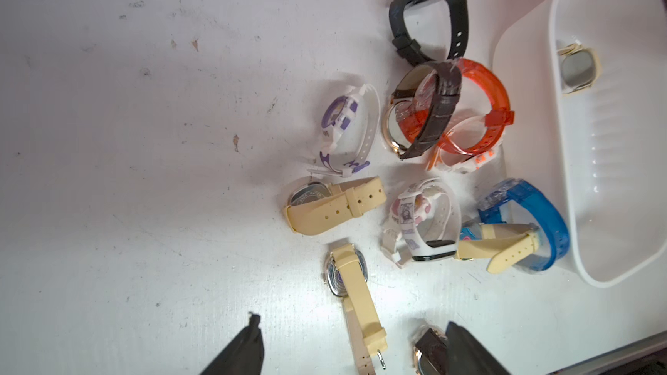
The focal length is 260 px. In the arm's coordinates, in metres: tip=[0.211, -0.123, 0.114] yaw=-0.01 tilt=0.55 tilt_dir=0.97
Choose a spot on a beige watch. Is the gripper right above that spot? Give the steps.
Beige watch: at (346, 275)
Going straight down, the gripper lands at: (305, 262)
Gap right in the image ≈ 0.028 m
Gap up in the image ≈ -0.007 m
Image right, in the arm's axes = (cos(yaw), sin(yaw)) = (cos(-0.01), sin(-0.01)) = (1.000, -0.010)
Image up, in the arm's axes = (-sin(yaw), cos(yaw)) = (0.010, 1.000)
Move = gap right · image right + gap up · image up = 0.028 · (1.000, -0.010) + (-0.007) · (0.010, 1.000) = (0.028, -0.007) m
New position = tip + move = (0.211, -0.123) + (0.028, -0.007) = (0.239, -0.130) m
Length of the move = √(0.028² + (-0.007)²) = 0.029 m
Lined up (within 0.02 m)? 0.029 ≥ 0.02, so no
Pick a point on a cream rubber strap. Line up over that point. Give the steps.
Cream rubber strap: at (357, 196)
Going straight down, the gripper lands at: (305, 262)
Gap right in the image ≈ 0.021 m
Gap up in the image ≈ 0.048 m
Image right, in the arm's axes = (cos(yaw), sin(yaw)) = (cos(-0.01), sin(-0.01)) = (1.000, -0.010)
Image up, in the arm's axes = (-sin(yaw), cos(yaw)) = (0.010, 1.000)
Move = gap right · image right + gap up · image up = 0.021 · (1.000, -0.010) + 0.048 · (0.010, 1.000) = (0.021, 0.048) m
New position = tip + move = (0.211, -0.123) + (0.021, 0.048) = (0.232, -0.075) m
Length of the move = √(0.021² + 0.048²) = 0.052 m
Lined up before moving (within 0.02 m)? 0.052 ≥ 0.02, so no
